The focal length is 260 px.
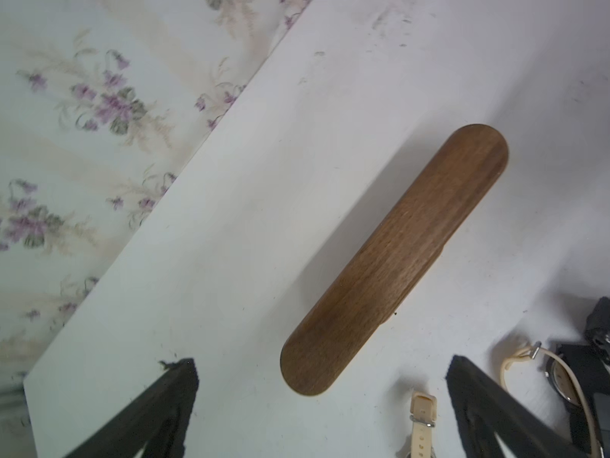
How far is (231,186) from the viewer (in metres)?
0.410

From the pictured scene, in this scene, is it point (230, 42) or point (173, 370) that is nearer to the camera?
point (173, 370)

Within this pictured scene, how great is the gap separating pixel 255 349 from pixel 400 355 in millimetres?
172

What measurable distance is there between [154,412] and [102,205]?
472 mm

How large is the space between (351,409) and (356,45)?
1.461 ft

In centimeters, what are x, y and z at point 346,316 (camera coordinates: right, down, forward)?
(3.4, 6.5, 20.3)

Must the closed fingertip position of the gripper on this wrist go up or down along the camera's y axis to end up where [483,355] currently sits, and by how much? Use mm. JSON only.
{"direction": "down", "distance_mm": 59}

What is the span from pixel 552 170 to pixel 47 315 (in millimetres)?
752

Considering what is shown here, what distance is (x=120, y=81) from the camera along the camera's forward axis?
0.377 metres

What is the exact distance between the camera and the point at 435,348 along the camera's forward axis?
24.1 cm

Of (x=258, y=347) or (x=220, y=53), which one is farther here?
(x=220, y=53)

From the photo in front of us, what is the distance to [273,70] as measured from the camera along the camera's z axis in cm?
44.0

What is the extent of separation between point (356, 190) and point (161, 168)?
1.166 ft

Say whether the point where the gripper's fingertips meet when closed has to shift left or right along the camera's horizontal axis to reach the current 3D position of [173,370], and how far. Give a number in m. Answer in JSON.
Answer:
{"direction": "left", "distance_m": 0.051}

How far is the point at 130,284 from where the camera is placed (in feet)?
1.482

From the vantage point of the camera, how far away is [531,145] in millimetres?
246

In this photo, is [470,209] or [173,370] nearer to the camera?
[173,370]

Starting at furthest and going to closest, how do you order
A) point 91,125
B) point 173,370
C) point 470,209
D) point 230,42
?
point 230,42, point 91,125, point 470,209, point 173,370

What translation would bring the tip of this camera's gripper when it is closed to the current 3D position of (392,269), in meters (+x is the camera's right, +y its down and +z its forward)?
(0.062, -0.020, 0.102)

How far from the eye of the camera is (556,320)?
8.16 inches

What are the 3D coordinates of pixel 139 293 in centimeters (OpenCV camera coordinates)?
(-26.4, 9.7, 43.6)

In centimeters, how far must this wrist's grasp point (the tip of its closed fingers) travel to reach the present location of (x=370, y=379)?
19.8

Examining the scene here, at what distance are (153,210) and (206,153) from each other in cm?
13.8

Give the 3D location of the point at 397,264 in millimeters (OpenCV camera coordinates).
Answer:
(73, 26, 197)

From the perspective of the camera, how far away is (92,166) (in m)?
0.408

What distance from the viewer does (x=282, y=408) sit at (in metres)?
0.292

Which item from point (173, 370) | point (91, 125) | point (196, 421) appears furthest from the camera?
point (91, 125)
